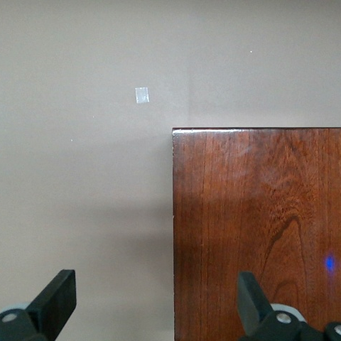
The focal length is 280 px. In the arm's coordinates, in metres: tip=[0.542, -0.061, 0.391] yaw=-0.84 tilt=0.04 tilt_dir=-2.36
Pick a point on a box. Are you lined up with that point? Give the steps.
Box: pixel (265, 228)
Spot straight below the gripper: (169, 178)
Gap right in the picture ≈ 0.128 m
Gap up in the picture ≈ -0.035 m
Picture right, in the arm's axes = (cos(yaw), sin(yaw)) = (cos(-0.84), sin(-0.84)) = (0.667, -0.745)
Picture up, in the arm's axes = (-sin(yaw), cos(yaw)) = (0.745, 0.667)
Move = gap right * picture right + gap up * picture up = 0.128 * (0.667, -0.745) + (-0.035) * (0.745, 0.667) = (0.059, -0.119) m
New position = tip + move = (0.542, -0.061) + (0.059, -0.119) = (0.601, -0.180) m
Distance to move = sqrt(0.059^2 + (-0.119)^2) = 0.133 m
Lined up (within 0.02 m)? 0.133 >= 0.02, so no
